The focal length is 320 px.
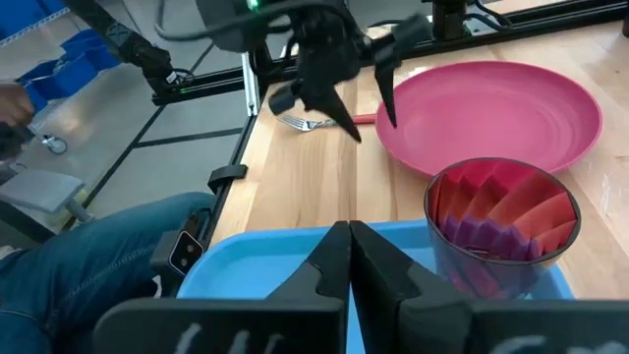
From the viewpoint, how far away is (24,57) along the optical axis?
9.137 feet

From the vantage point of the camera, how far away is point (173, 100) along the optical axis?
716mm

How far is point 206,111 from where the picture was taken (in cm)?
239.2

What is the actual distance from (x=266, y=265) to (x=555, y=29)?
59.4 cm

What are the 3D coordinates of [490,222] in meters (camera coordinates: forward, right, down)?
(0.250, 0.139, 0.035)

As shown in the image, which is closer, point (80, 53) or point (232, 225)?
point (232, 225)

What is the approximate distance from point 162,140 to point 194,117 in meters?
0.28

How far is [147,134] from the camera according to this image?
2374mm

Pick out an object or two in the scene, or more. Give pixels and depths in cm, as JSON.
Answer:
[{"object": "cup", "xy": [501, 211], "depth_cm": 24.1}, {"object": "fork", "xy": [313, 125], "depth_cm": 51.6}]

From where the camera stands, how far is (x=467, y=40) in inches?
21.73

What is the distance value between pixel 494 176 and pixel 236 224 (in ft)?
0.97

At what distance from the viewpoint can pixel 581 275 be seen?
0.860 ft

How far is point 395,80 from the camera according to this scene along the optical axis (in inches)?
21.62

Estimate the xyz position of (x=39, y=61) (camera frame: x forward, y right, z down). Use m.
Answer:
(2.909, -2.538, -1.084)

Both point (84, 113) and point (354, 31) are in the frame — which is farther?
point (84, 113)

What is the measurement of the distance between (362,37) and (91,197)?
2.21 meters

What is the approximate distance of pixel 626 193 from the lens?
0.30 meters
